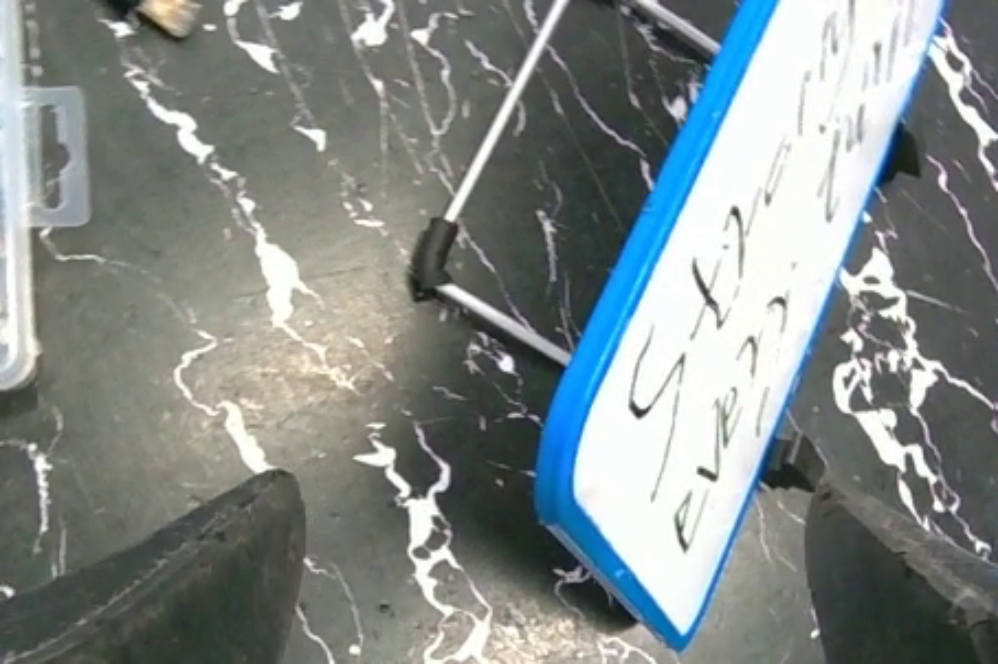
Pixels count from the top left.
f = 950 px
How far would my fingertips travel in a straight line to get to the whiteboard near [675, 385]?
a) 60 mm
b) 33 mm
a
